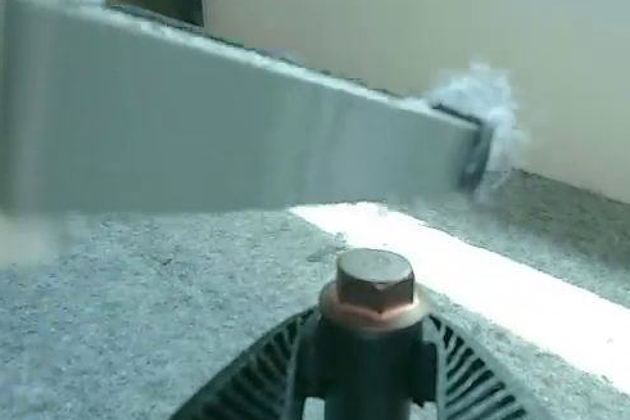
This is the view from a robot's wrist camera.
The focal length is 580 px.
Operator: Checking: how far is the bolt from my camera right now? Roughly is fine.
Robot: Along the camera's viewing axis, the bolt is 11 cm out.
Operator: 3 cm: is the bolt wider than that? True or false?
Robot: False.
